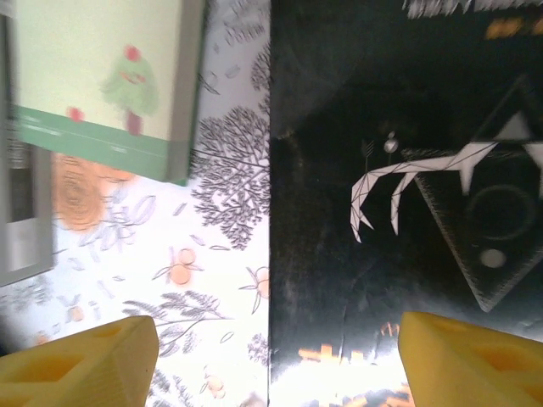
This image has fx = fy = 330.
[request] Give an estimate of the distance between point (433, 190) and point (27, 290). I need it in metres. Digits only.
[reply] 0.249
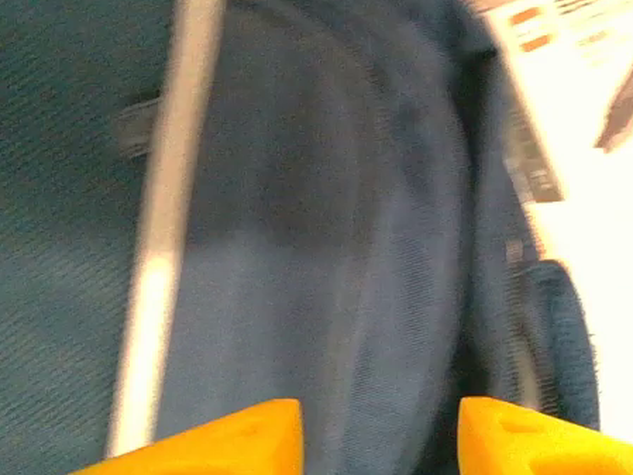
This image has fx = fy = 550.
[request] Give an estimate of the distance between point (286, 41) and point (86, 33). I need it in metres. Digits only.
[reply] 0.061
